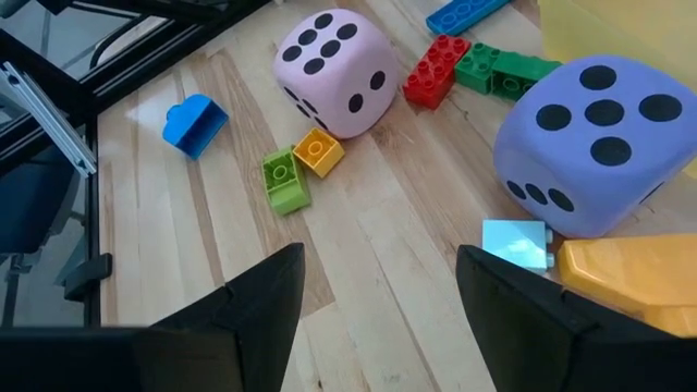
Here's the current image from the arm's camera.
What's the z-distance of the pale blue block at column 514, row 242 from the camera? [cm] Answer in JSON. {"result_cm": 23}
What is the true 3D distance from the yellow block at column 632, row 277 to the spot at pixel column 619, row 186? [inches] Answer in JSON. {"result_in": 2}
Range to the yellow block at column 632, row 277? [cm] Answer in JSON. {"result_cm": 19}
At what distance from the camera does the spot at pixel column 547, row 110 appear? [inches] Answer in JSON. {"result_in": 8}
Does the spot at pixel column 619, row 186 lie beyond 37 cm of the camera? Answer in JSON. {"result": false}
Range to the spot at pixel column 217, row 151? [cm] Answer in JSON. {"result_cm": 39}
